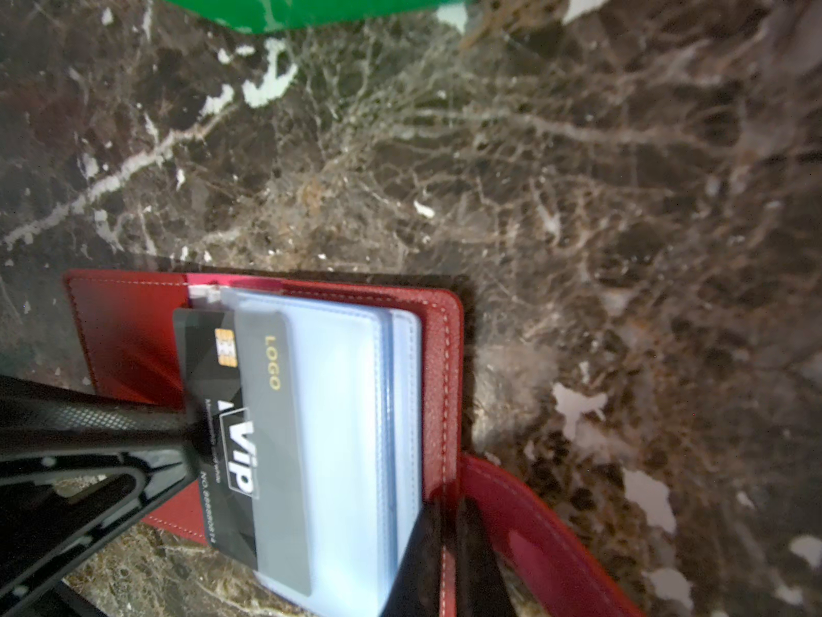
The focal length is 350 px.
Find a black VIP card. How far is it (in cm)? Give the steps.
Location: (204, 328)
Edges: (203, 310), (242, 562)
Size in pixels = sqrt((242 - 203)**2 + (562 - 310)**2) = 255 px
Physical size ~ 8.3 cm
Distance from the camera = focal length * physical size / size in pixels = 350 * 8.3 / 255 = 11.4 cm
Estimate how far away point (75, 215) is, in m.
0.148
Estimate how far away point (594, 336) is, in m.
0.078
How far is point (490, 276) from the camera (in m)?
0.085
